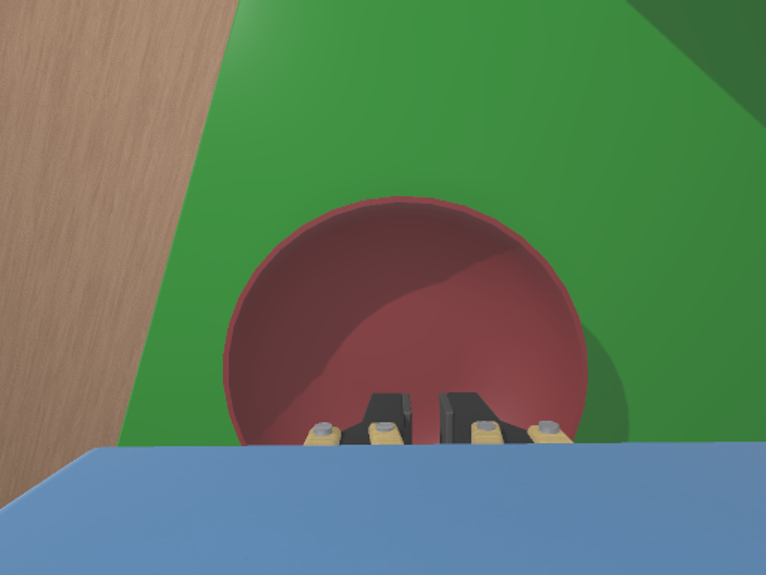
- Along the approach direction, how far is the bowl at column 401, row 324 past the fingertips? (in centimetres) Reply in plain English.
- Looking down the gripper's axis, the fingertips are behind the bowl at column 401, row 324 by 12 cm.
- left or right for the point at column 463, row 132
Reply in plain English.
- To bring the tool in line with the point at column 463, row 132, nudge it right.
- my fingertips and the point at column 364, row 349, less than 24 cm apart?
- yes
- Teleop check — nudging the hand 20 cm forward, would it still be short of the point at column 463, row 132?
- no
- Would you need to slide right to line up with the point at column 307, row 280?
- no
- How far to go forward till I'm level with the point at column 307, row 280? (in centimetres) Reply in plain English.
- The point at column 307, row 280 lies ahead of the gripper tips, along the gripper axis, by 11 cm.
